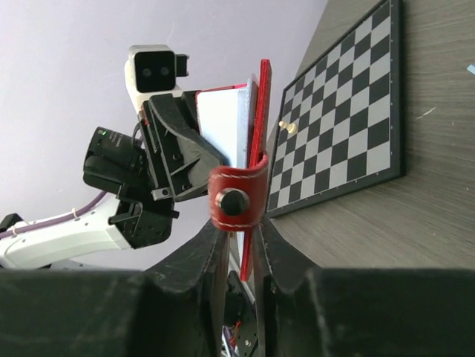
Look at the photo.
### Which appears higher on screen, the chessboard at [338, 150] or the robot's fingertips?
In the photo, the chessboard at [338, 150] appears higher than the robot's fingertips.

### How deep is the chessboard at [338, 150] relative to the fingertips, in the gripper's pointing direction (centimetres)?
Roughly 25.2cm.

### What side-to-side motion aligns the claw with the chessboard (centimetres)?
Should be 13.7cm right.

